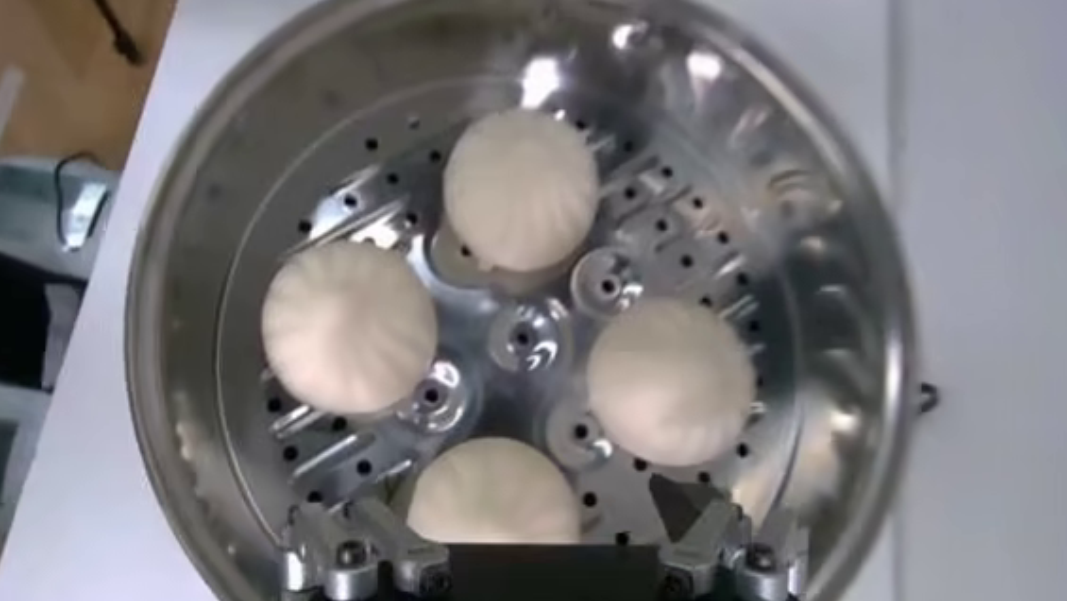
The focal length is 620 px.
Prompt: Find the true width of the baozi at (520, 188). (Unit: mm) A rough figure will do.
Response: 73

Prompt: Which sits in front relative to the camera, the baozi at (520, 188) or the steamer at (176, 273)?
Response: steamer

